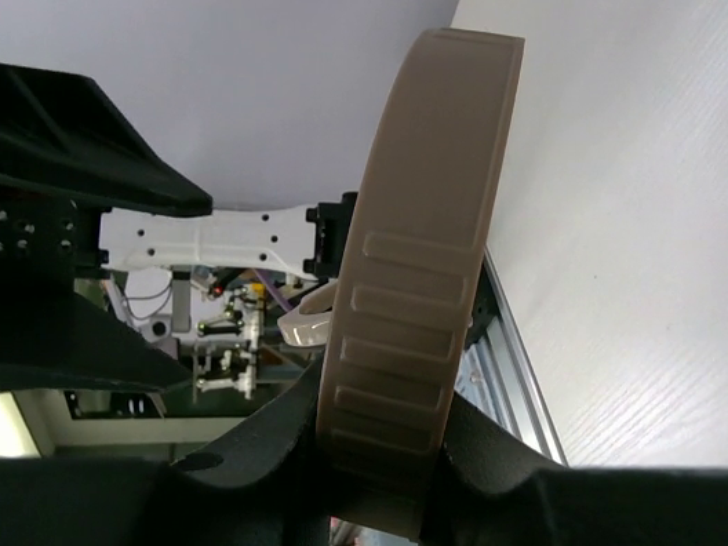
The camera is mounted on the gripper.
Input: Which is farther out, the spot at <273, 458> or the spot at <497, 342>? Answer in a sentence.
Output: That would be the spot at <497, 342>.
Input: Which is farther out, the spot at <279, 539> or the spot at <246, 324>? Answer in a sentence.
Output: That would be the spot at <246, 324>.
Input: Which is farther out, the spot at <560, 250> or the spot at <335, 407>? Answer in a sentence.
Output: That would be the spot at <560, 250>.
Input: Compute the depth of the spot at <6, 426> in camera coordinates. Tell me briefly.
Output: Approximately 454.8 cm.
Input: Tell me the distance between the spot at <497, 342> and the spot at <560, 250>. Tell me briefly.
Output: roughly 11.8 cm
